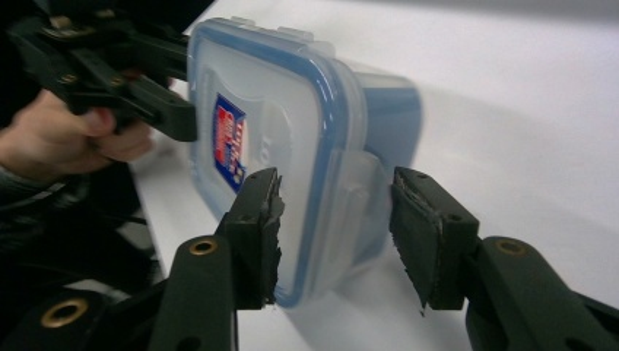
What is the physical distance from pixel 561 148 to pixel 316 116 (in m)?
0.109

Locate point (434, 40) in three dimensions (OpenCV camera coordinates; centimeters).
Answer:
(7.7, -8.2, 19.3)

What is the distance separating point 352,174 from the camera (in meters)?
0.089

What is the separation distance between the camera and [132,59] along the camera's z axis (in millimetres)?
213

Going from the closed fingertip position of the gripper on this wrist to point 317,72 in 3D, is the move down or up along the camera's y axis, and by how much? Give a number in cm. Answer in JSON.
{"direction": "up", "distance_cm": 3.4}

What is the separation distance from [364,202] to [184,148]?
0.231 m

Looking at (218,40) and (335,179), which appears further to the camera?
(218,40)

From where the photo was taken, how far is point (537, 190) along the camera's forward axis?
12.4 cm

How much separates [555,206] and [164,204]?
25.4 cm

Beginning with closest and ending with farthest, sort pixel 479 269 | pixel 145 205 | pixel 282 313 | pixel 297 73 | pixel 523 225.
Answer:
1. pixel 479 269
2. pixel 297 73
3. pixel 523 225
4. pixel 282 313
5. pixel 145 205

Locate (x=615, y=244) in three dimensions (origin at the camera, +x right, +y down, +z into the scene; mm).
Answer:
(102, 23, 105)

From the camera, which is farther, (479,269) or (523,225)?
(523,225)

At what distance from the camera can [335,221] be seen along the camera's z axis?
0.301ft

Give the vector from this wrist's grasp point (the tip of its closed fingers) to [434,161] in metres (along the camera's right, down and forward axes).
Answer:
(0.052, -0.013, 0.041)

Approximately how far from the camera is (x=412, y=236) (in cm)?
8.5

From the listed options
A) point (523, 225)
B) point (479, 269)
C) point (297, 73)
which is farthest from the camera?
point (523, 225)

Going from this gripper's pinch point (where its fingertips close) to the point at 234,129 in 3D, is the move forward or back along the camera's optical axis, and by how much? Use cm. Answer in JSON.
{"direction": "forward", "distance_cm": 3.1}

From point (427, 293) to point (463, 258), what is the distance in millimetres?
13

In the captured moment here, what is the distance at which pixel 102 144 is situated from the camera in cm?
24.0

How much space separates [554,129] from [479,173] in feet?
0.112

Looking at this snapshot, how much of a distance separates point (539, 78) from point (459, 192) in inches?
2.63

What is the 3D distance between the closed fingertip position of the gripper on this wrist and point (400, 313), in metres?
0.060

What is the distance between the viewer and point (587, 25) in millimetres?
147

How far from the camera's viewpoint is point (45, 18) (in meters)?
0.187

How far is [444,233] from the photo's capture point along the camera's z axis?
0.070 meters

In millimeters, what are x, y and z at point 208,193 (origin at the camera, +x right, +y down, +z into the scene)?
(-59, 11, 184)
